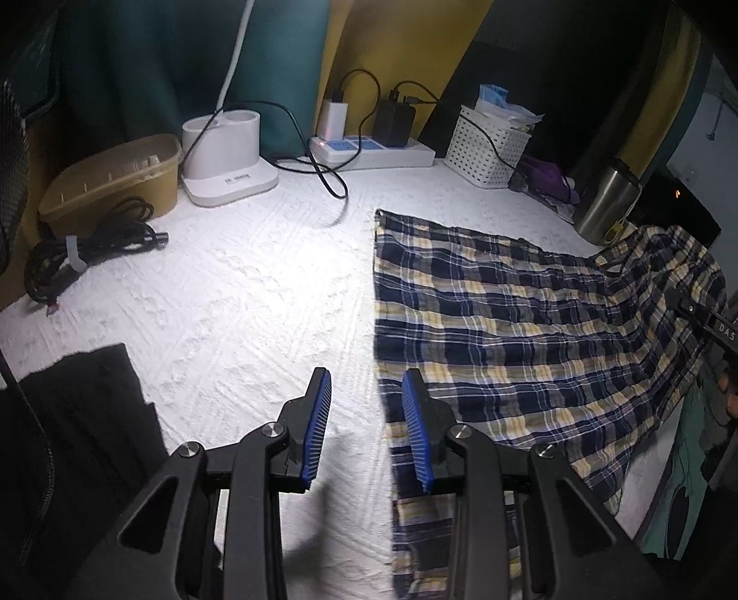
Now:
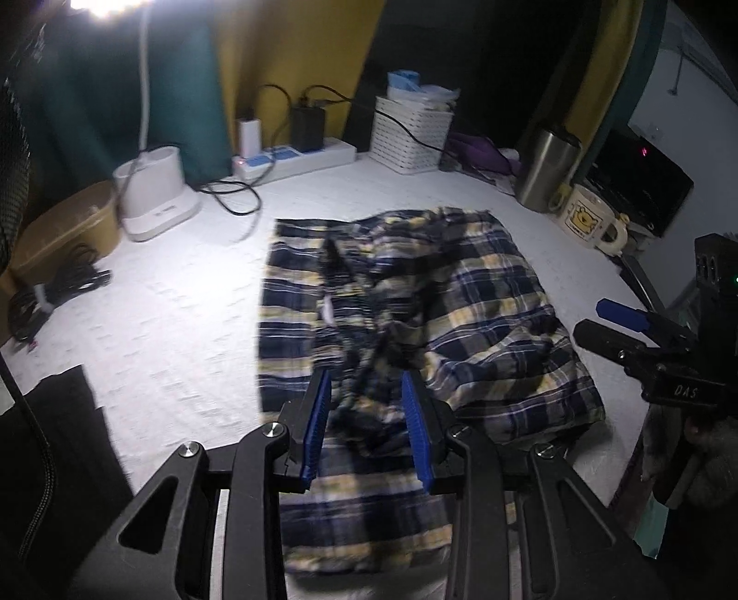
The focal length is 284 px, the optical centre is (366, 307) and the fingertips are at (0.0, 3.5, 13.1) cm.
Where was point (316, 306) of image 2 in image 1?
[433, 308]
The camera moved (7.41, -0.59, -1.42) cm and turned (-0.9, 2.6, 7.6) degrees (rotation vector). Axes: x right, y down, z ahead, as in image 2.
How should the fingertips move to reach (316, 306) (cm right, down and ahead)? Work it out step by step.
Same point in image 1: (433, 308)
Lens distortion: small
Corrected for the turn = (433, 308) rotated by (0.9, -2.6, -7.6) degrees = (419, 296)
Parallax in x = 419 - 316 = 103 px
Pixels from centre = 419 - 366 = 53 px
Depth = (focal length * move right - pixels from centre * move ahead) / parallax = (284 * 7.41 - 53 * (-1.42)) / 103 = (2104.44 - (-75.26)) / 103 = 2179.7 / 103 = 21.2 cm
Right of the camera = (x - centre x) * depth / focal length = (316 - 366) * 21.2 / 284 = -3.7 cm
Down from the camera = (y - centre y) * depth / focal length = (306 - 307) * 21.2 / 284 = -0.1 cm
From the fingertips = (right, down, depth) - fingertips = (-3.7, -0.1, 21.2) - (0.0, 3.5, 13.1) = (-3.7, -3.6, 8.1) cm
Between the fingers? no
